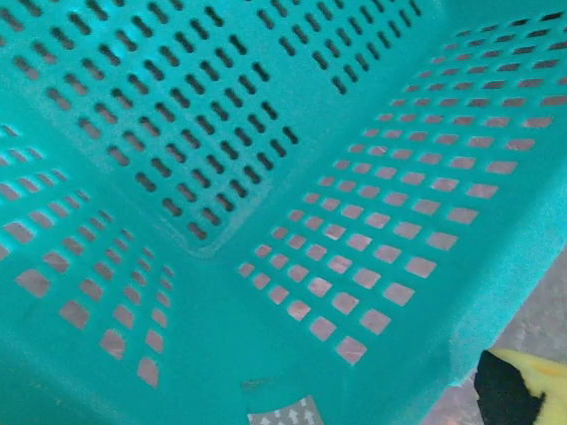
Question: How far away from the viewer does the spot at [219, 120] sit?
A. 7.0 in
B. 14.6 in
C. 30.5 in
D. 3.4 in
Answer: A.

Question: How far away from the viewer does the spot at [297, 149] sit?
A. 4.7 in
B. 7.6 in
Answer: B.

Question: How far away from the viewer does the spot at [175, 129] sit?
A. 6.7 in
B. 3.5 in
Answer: A.

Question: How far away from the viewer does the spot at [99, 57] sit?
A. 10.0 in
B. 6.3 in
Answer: B.

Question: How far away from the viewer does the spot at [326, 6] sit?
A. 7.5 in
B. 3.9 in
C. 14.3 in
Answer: A.

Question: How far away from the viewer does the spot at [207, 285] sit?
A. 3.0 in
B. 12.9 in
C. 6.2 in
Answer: C.

